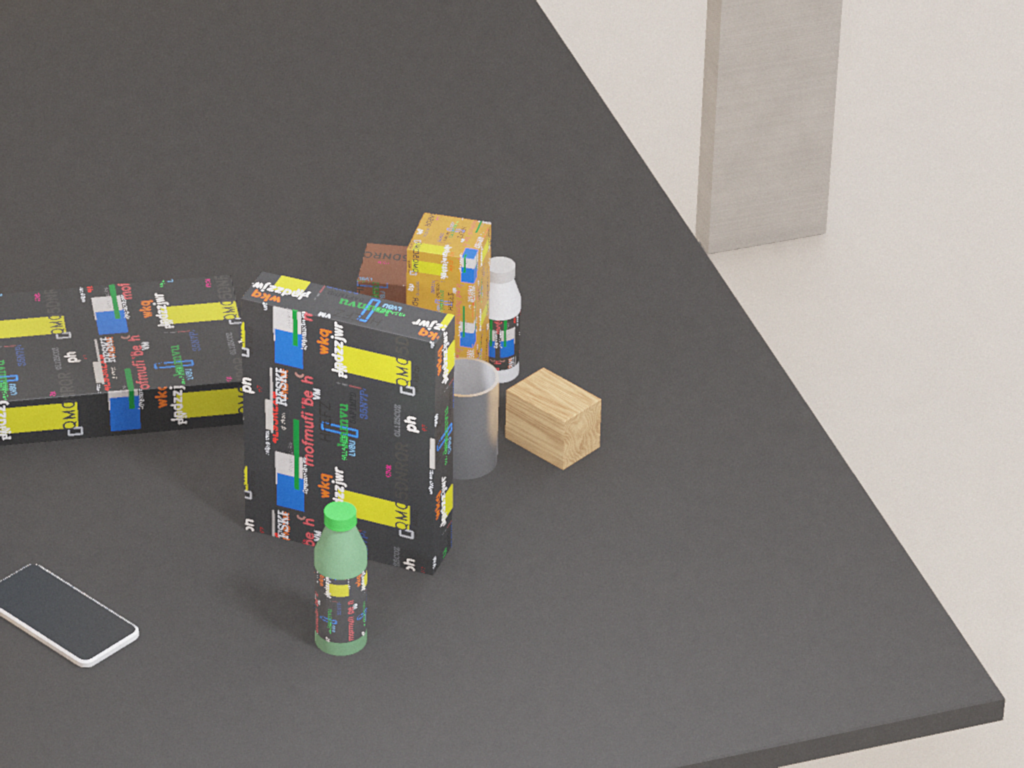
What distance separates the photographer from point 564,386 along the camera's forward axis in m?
4.456

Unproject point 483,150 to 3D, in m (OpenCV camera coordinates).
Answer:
(-0.032, -0.261, 4.930)

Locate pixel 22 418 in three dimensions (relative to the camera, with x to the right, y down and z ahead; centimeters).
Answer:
(-49.2, 3.5, 444.3)

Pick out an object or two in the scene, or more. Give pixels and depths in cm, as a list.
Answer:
- bottle (504, 319): 452.0 cm

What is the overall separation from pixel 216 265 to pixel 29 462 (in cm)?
39.8

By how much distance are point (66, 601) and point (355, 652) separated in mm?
286

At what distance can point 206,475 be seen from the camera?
4424mm

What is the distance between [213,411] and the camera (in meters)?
4.480

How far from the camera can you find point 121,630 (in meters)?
4.206

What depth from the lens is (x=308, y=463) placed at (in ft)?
14.026

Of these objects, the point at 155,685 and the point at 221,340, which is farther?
the point at 221,340

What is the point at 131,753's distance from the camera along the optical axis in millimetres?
4071

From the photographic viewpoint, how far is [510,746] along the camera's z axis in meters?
4.090

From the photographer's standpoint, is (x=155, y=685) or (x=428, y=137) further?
(x=428, y=137)

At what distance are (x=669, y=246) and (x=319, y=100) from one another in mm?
484

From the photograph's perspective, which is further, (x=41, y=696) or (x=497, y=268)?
(x=497, y=268)

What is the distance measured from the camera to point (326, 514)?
4120 mm

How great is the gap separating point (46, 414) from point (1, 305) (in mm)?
174
